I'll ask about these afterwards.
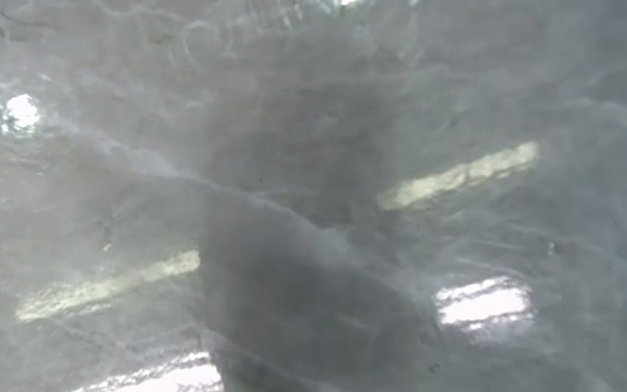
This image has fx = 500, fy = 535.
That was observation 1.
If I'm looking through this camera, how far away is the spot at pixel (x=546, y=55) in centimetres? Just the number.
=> 10.1
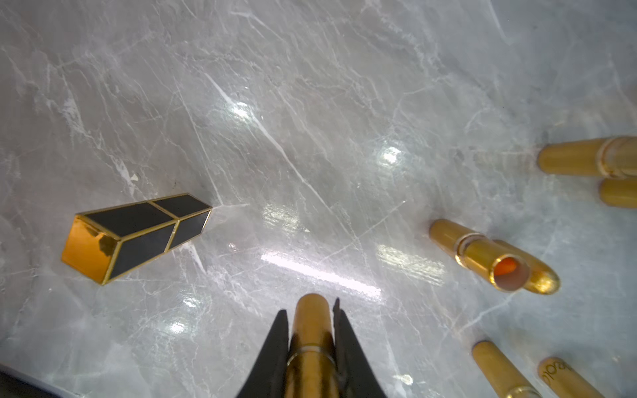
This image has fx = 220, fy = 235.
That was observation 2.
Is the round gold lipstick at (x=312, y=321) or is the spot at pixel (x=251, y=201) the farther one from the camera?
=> spot at pixel (x=251, y=201)
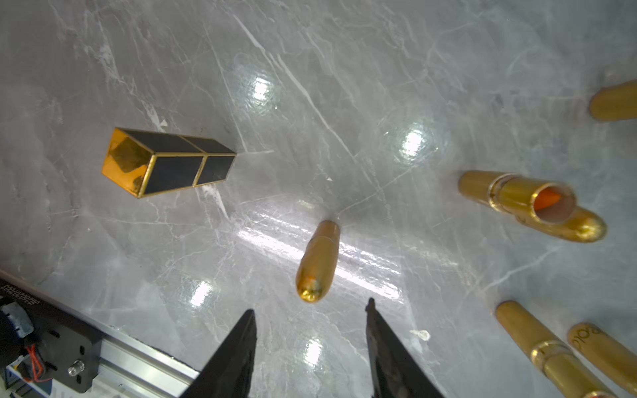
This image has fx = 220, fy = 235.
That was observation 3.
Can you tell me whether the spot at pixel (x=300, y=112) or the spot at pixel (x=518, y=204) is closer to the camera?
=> spot at pixel (x=518, y=204)
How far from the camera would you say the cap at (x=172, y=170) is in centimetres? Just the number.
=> 11.4
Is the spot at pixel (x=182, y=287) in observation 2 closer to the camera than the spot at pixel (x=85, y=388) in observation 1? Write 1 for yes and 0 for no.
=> 0
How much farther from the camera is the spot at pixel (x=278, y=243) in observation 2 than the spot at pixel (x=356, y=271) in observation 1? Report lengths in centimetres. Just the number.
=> 5.5
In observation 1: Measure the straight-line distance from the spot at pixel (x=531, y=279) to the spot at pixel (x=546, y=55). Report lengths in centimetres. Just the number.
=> 4.1
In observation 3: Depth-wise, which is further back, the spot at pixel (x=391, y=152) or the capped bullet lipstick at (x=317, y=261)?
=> spot at pixel (x=391, y=152)
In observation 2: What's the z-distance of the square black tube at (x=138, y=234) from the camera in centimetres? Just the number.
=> 10.4
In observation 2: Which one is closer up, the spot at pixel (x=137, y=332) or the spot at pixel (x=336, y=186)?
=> spot at pixel (x=336, y=186)
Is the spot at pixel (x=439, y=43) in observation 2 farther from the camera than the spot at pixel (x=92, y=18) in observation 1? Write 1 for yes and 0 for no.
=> 1
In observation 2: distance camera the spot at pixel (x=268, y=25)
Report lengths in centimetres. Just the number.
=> 15.0
